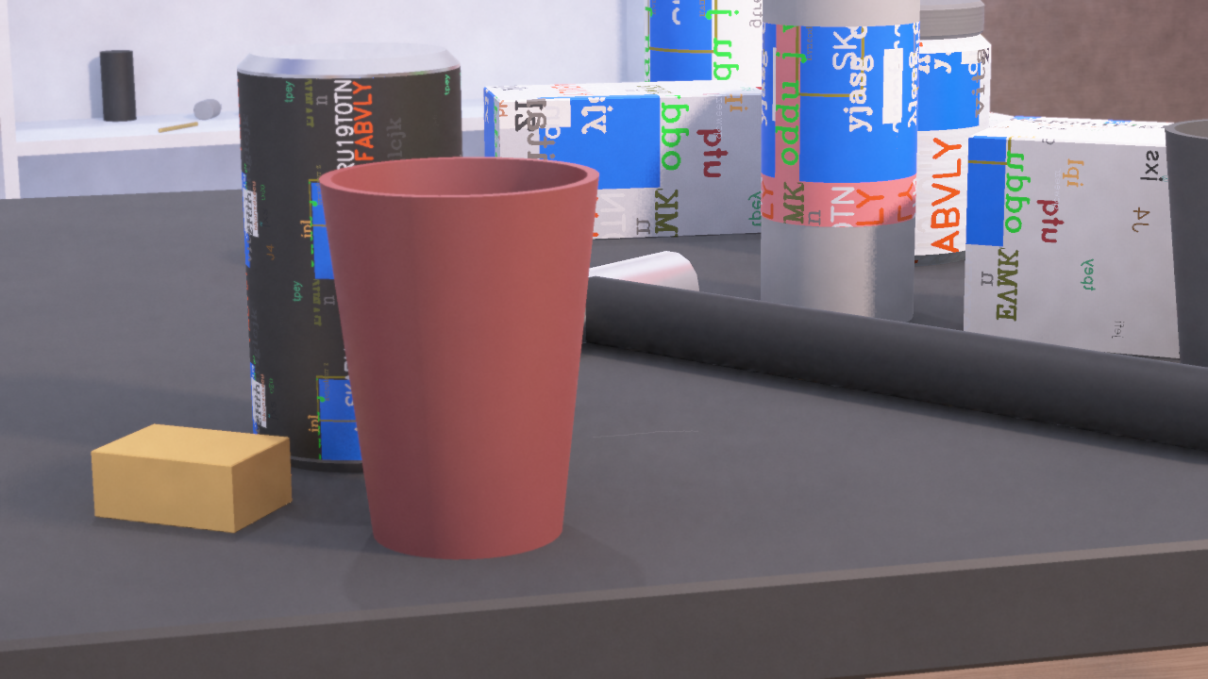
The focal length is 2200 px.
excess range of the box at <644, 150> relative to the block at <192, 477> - 17.2 inches
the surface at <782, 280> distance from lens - 33.2 inches
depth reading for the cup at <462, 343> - 21.7 inches
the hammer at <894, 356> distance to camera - 28.3 inches
